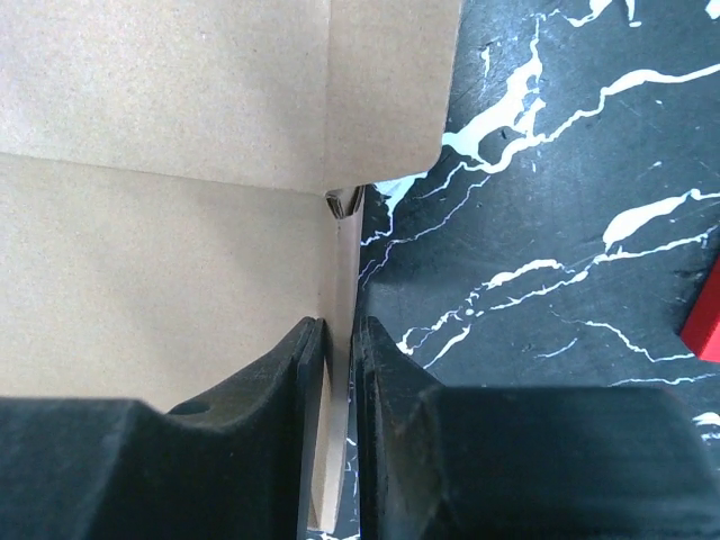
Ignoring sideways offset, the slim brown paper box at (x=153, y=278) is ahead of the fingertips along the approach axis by 2.7 centimetres.
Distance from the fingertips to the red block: 12.7 centimetres.
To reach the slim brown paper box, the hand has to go left.
